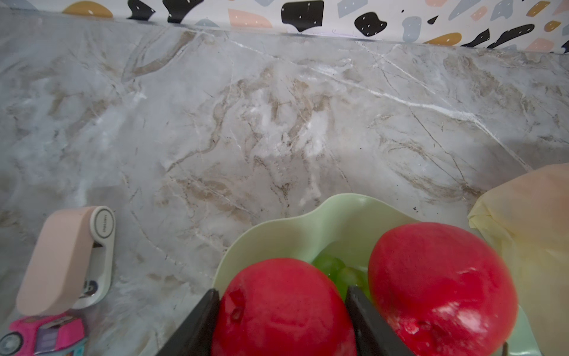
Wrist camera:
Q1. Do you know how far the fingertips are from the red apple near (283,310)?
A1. 32mm

